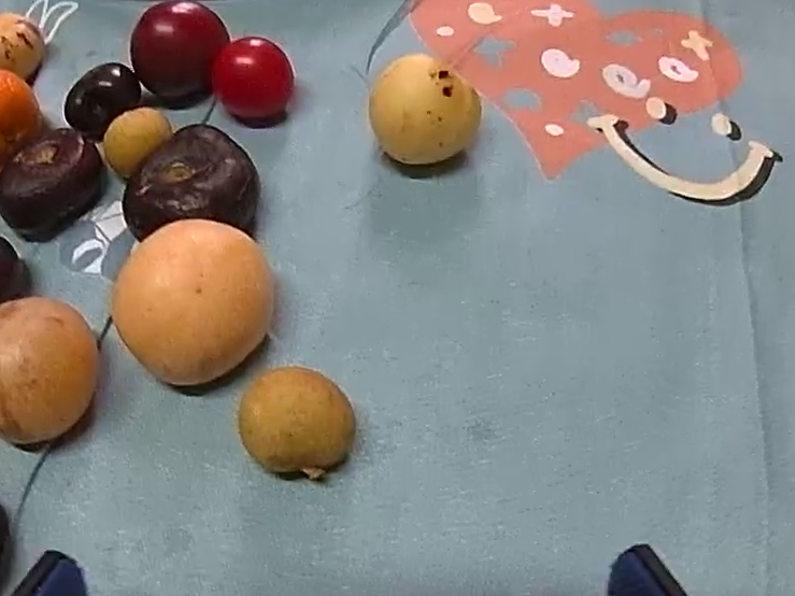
Could a parallel gripper set to 4.7 cm close around the yellow fruit at pixel 295,417? Answer yes or no.

yes

